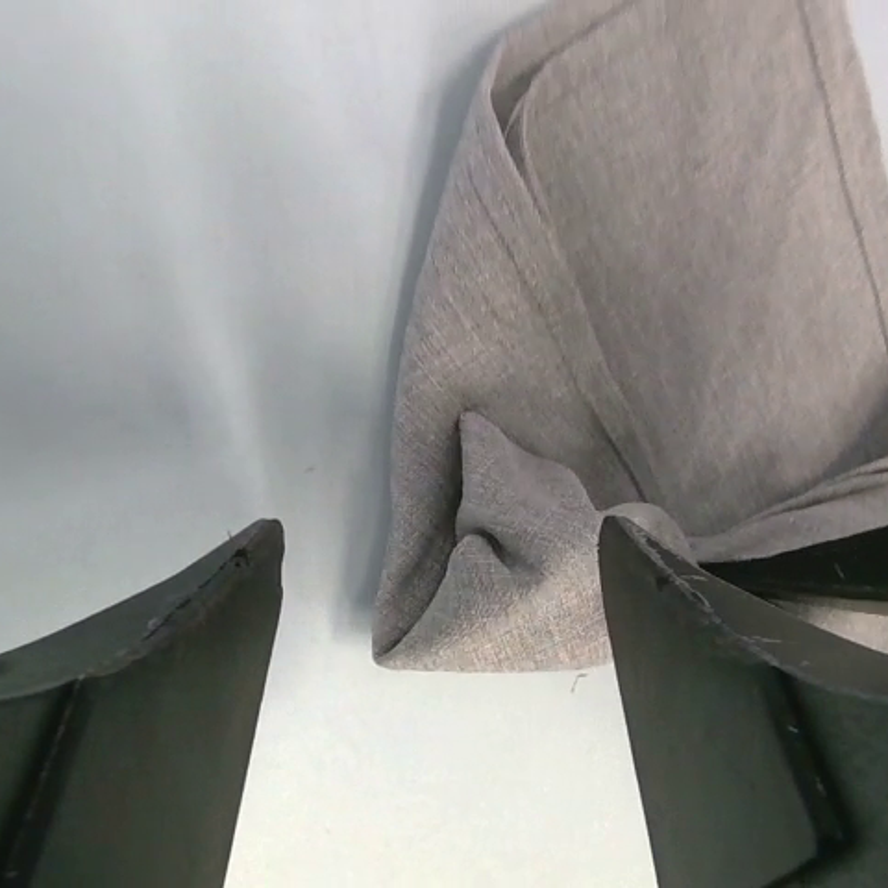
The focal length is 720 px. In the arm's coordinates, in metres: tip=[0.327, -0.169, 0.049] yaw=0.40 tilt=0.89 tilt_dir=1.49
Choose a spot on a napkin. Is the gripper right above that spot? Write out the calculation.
Napkin: at (683, 278)
Where the gripper would land: (368, 498)
Error right in the image ≈ 0.108 m
Error up in the image ≈ 0.060 m
Image right, in the arm's axes = (cos(yaw), sin(yaw)) = (cos(0.40), sin(0.40)) = (0.921, 0.389)
Image up, in the arm's axes = (-sin(yaw), cos(yaw)) = (-0.389, 0.921)
Move = error right × image right + error up × image up = 0.108 × (0.921, 0.389) + 0.060 × (-0.389, 0.921) = (0.076, 0.097) m
Goal = tip + move = (0.327, -0.169) + (0.076, 0.097) = (0.403, -0.072) m
Length of the move = √(0.076² + 0.097²) = 0.123 m
Lined up (within 0.02 m)? 0.123 ≥ 0.02, so no
